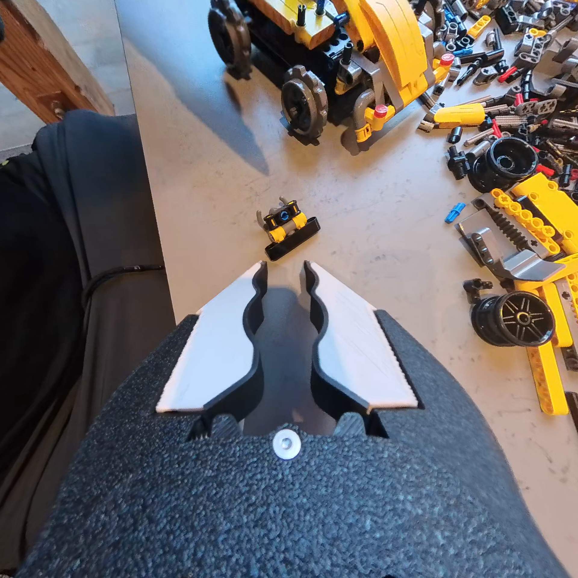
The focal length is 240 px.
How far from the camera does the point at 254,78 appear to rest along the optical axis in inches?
7.60

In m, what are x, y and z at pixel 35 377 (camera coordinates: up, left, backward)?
(-0.067, 0.193, -0.185)

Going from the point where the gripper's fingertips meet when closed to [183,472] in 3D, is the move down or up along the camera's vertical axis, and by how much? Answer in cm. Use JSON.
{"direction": "down", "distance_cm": 5.0}

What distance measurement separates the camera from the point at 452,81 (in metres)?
0.195

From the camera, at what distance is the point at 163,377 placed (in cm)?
7.0

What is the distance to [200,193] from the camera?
0.552 feet

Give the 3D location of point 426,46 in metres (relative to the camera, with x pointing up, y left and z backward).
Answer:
(0.154, -0.088, -0.154)

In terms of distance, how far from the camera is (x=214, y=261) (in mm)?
157

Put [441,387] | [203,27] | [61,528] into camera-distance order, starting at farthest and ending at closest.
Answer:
[203,27] → [441,387] → [61,528]

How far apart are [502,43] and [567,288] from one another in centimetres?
21.6

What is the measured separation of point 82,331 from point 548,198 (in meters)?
0.381

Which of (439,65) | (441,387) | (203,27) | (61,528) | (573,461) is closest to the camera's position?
(61,528)

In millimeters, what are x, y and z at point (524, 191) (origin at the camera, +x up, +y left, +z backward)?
(67, -160, -165)

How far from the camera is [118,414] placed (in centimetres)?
6.0

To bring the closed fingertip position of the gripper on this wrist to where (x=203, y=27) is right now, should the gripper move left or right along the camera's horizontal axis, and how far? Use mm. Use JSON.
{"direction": "left", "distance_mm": 71}

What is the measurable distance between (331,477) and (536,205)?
21.4 centimetres

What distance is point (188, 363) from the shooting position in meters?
0.074

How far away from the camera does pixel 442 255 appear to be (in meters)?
0.160

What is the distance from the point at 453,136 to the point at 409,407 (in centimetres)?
20.1

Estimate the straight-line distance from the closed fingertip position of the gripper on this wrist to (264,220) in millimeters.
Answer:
32

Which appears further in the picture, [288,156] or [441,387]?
[288,156]

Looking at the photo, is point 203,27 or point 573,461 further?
point 203,27

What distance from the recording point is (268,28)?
17.0 centimetres

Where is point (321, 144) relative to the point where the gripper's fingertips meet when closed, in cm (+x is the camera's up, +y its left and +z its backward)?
(9.3, -2.4, -2.7)

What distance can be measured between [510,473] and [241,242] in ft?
0.497

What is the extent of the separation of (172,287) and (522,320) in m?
0.204

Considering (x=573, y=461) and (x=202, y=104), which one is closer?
(x=573, y=461)
